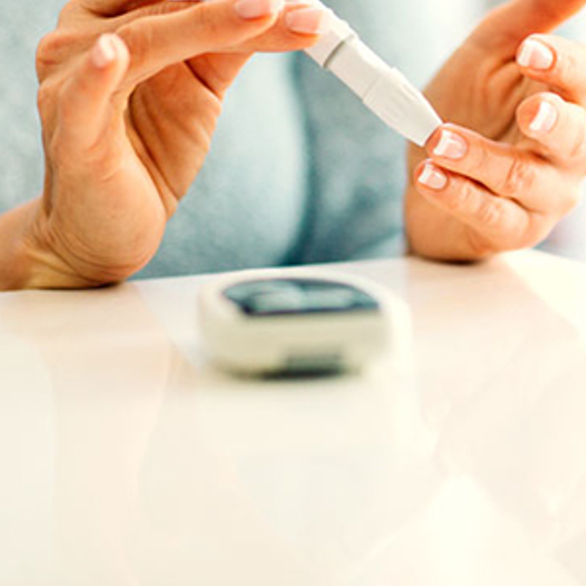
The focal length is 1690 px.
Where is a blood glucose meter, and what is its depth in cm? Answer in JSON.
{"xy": [294, 322], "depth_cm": 50.8}
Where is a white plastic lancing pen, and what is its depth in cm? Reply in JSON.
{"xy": [357, 63], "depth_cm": 62.2}
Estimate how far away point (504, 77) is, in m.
0.695
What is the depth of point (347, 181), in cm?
89.2
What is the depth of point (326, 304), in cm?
51.1
